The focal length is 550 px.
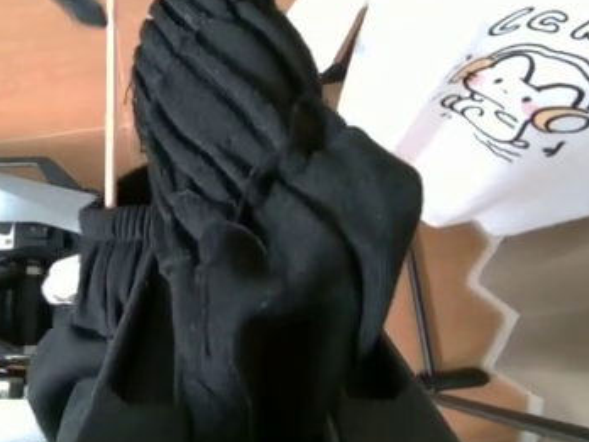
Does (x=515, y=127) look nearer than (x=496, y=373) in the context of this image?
Yes

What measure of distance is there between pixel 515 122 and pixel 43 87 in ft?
3.573

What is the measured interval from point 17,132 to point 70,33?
0.946 feet

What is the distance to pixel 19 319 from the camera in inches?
37.76

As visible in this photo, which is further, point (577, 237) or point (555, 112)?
point (577, 237)

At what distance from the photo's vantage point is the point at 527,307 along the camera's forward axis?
129.1 centimetres

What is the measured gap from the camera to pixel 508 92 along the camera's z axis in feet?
2.074

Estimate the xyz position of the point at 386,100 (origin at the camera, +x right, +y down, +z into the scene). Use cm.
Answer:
(9.7, -13.2, 63.4)

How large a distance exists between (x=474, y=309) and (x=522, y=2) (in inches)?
37.93

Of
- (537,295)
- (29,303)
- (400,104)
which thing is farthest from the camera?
(537,295)

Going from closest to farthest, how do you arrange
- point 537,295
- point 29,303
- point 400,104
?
point 400,104 → point 29,303 → point 537,295

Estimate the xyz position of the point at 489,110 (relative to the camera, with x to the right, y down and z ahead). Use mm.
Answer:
(216, -124, 673)

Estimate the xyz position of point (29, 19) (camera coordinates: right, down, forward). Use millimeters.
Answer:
(-671, -516, 1312)

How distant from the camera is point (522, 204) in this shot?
0.862m

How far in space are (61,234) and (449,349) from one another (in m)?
0.896

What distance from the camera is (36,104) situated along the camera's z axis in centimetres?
127.7

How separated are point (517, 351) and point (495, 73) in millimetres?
840

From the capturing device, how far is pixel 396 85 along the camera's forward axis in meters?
0.602

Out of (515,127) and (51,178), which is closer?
(515,127)

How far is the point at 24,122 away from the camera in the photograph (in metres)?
1.262

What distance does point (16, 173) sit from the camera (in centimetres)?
104.2

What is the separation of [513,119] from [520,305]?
2.489 feet

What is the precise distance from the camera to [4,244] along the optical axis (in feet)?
3.195
